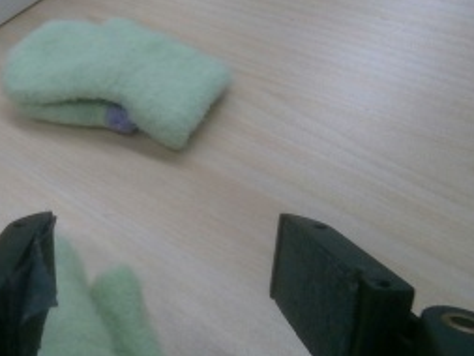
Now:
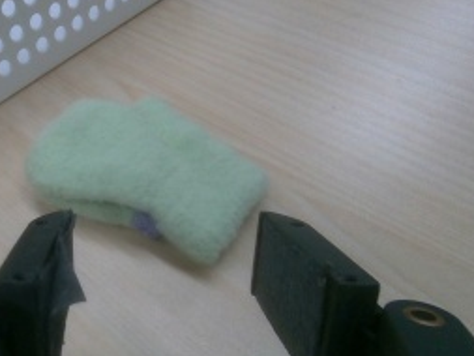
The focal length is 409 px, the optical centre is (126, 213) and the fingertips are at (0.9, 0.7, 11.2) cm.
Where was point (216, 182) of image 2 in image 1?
[182, 75]
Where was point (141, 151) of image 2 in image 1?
[110, 52]
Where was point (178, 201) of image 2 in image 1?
[147, 89]
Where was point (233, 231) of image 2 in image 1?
[200, 112]
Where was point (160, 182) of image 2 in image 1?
[128, 75]
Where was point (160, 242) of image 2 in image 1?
[133, 136]
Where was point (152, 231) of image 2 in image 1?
[125, 122]
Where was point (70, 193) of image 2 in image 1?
[44, 96]
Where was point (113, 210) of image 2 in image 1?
[87, 110]
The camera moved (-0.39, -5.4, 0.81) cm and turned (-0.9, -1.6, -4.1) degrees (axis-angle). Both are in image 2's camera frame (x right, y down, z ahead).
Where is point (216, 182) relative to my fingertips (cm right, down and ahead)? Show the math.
Same point in image 1: (182, 75)
Lens distortion: small
With the camera's turn undone = (182, 75) rotated by (0.9, 1.6, 4.1) degrees = (204, 72)
Shift in y = 72 - 182 = -110 px
Pixels from centre = 72 - 213 = -141 px
Depth = (focal length * move down - pixels from centre * move ahead) / shift = (409 * (-5.4) - (-141) * 0.81) / (-110) = (-2208.6 - (-114.21)) / (-110) = -2094.39 / (-110) = 19.0 cm
Right of the camera = (x - centre x) * depth / focal length = (216 - 126) * 19.0 / 409 = 4.2 cm
Down from the camera = (y - centre y) * depth / focal length = (182 - 213) * 19.0 / 409 = -1.4 cm
From the fingertips = (right, down, depth) - fingertips = (4.2, -1.4, 19.0) - (0.9, 0.7, 11.2) = (3.3, -2.1, 7.8) cm
Between the fingers? no
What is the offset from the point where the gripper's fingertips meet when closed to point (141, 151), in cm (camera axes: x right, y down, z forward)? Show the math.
Same point in image 1: (110, 52)
Lens distortion: small
With the camera's turn undone = (110, 52) rotated by (0.9, 1.6, 4.1) degrees = (133, 44)
Shift in y = 44 - 151 = -107 px
Pixels from centre = 44 - 213 = -169 px
Depth = (focal length * move down - pixels from centre * move ahead) / shift = (409 * (-5.4) - (-169) * 0.81) / (-107) = (-2208.6 - (-136.89)) / (-107) = -2071.71 / (-107) = 19.4 cm
Right of the camera = (x - centre x) * depth / focal length = (141 - 126) * 19.4 / 409 = 0.7 cm
Down from the camera = (y - centre y) * depth / focal length = (151 - 213) * 19.4 / 409 = -2.9 cm
From the fingertips = (right, down, depth) - fingertips = (0.7, -2.9, 19.4) - (0.9, 0.7, 11.2) = (-0.2, -3.6, 8.2) cm
Between the fingers? no
